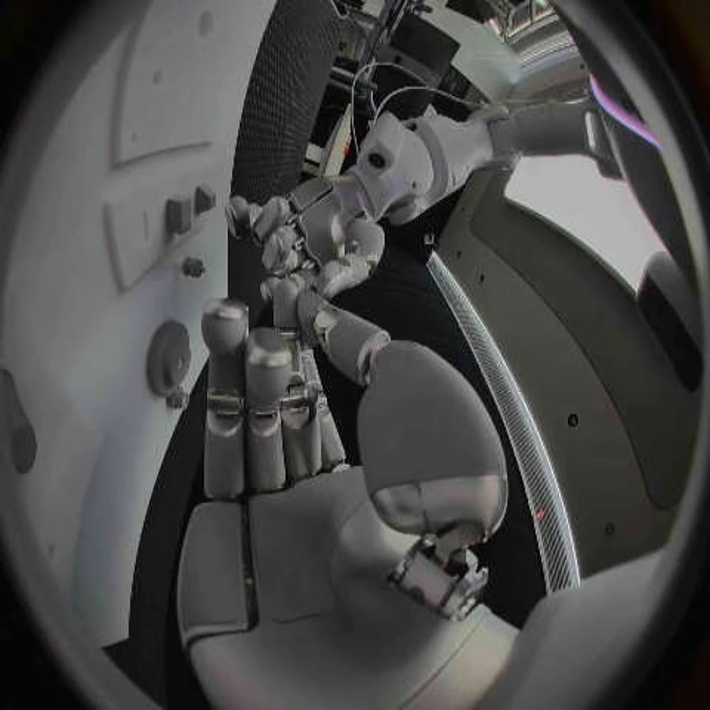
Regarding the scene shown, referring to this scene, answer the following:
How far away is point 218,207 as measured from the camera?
172 millimetres

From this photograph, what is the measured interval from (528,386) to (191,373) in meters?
1.95

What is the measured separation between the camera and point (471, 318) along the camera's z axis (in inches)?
79.31

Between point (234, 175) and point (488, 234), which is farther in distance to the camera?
point (488, 234)

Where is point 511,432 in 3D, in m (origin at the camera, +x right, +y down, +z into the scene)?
(1.278, 0.494, 1.232)

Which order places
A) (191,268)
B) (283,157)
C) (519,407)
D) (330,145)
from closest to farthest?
1. (191,268)
2. (283,157)
3. (330,145)
4. (519,407)

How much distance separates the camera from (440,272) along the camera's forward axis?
8.963 ft

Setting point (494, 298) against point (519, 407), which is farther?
point (494, 298)

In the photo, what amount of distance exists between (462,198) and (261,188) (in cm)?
302.3

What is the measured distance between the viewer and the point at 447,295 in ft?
8.30

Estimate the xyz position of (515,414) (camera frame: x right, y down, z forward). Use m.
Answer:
(1.319, 0.383, 1.239)

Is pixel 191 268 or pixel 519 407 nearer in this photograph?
pixel 191 268

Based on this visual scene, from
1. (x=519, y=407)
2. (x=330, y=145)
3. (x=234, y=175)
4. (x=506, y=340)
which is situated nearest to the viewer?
(x=234, y=175)

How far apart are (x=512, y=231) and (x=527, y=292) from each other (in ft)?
1.84

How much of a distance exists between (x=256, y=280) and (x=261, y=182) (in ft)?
0.63

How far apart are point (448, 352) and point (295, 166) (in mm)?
1646

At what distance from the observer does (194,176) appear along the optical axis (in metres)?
0.11

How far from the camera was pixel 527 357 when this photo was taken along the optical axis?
50.49 inches

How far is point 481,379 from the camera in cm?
159.5

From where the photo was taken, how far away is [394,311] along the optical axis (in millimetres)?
1727

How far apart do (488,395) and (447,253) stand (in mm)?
1875

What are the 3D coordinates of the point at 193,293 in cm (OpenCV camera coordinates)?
(-17.5, -5.5, 17.6)

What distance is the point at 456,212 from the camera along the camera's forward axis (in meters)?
2.37
